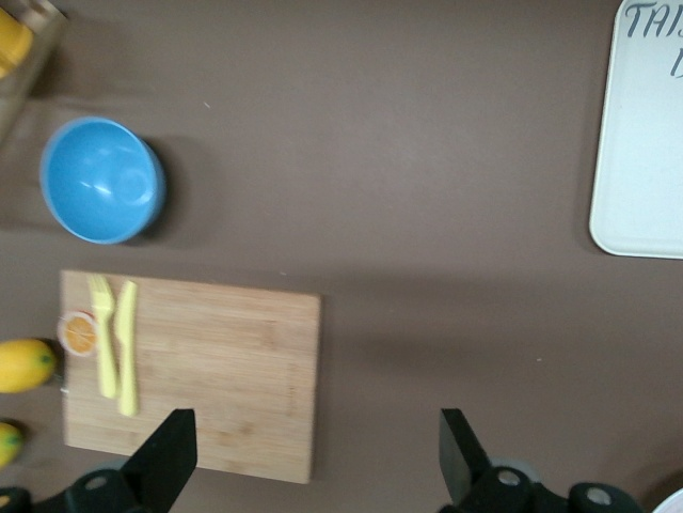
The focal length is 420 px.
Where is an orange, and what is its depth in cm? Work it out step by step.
Location: (77, 330)
Edges: (77, 311), (77, 355)
Size in the image = 355 − 311 = 44 px
True size ≈ 5.7 cm
Depth = focal length × true size ÷ size in the image = 420 × 5.7 ÷ 44 = 54.4 cm
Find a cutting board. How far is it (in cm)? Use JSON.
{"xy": [228, 353], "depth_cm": 49.9}
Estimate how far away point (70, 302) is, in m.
0.519
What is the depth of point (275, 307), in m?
0.483
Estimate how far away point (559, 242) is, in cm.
44.5
